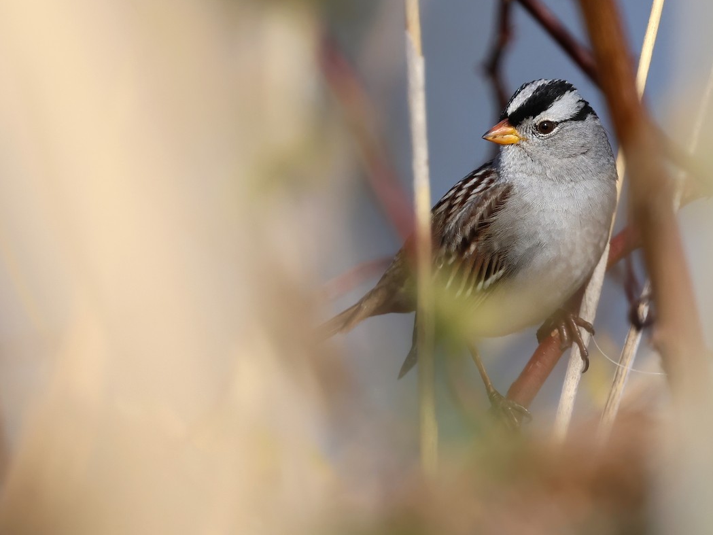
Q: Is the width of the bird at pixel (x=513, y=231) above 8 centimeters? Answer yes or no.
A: no
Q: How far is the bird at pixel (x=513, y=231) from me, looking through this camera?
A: 45.9 centimeters from the camera.
